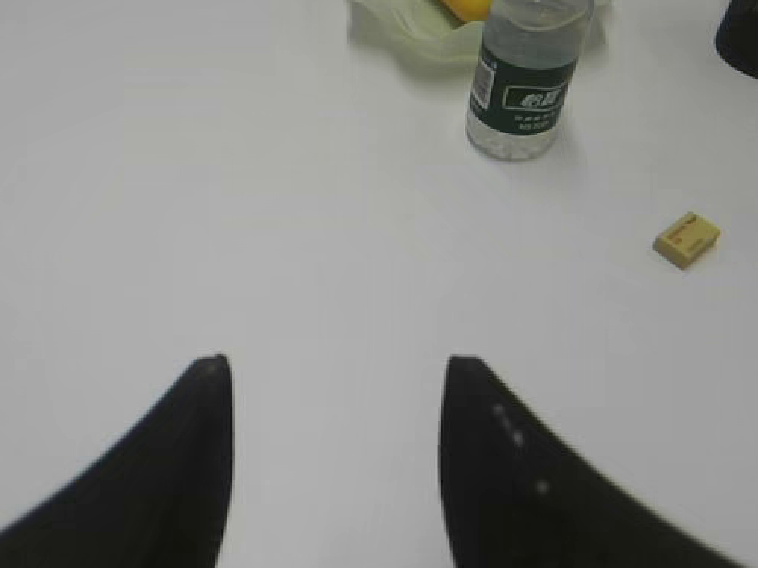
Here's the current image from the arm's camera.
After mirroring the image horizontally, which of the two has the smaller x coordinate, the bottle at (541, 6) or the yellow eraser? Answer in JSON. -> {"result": "the yellow eraser"}
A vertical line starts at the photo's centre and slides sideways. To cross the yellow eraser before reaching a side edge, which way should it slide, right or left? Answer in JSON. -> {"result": "right"}
